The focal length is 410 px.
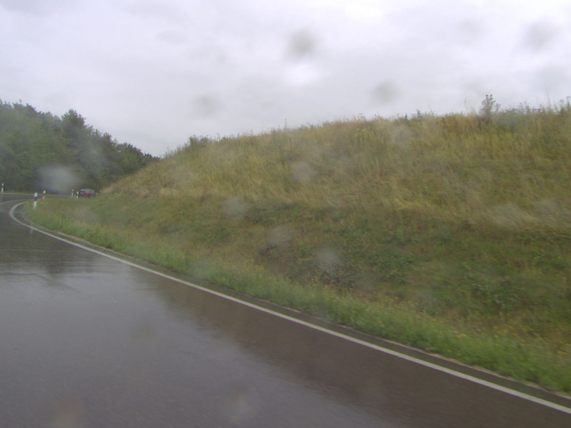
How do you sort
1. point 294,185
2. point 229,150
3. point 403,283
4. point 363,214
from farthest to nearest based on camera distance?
point 229,150, point 294,185, point 363,214, point 403,283

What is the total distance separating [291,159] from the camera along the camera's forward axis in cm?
1938

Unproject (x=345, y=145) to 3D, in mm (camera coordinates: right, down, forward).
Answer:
(2579, -2835, 17532)

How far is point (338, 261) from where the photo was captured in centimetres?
1087

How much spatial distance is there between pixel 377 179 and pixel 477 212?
171 inches

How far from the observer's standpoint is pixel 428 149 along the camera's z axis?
48.6ft

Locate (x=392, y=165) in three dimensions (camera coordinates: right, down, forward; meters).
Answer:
(3.89, -1.69, 14.72)

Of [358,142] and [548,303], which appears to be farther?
[358,142]

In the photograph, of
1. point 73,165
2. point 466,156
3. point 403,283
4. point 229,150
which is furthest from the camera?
point 73,165

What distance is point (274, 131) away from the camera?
24585 mm

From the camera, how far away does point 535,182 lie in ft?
36.3

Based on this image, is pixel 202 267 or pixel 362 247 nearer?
pixel 202 267

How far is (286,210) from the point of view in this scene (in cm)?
1449

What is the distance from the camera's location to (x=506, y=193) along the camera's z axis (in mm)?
11100

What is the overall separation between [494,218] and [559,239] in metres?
1.51

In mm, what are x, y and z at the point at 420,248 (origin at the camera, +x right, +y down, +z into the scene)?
(3461, 837, 10256)

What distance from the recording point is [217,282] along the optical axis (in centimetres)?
869

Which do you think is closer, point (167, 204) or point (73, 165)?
point (167, 204)

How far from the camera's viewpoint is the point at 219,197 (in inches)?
713

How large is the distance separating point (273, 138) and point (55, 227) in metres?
12.7

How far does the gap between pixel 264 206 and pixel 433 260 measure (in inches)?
286

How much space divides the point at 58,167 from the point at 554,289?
74386mm

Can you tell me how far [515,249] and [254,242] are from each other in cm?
743
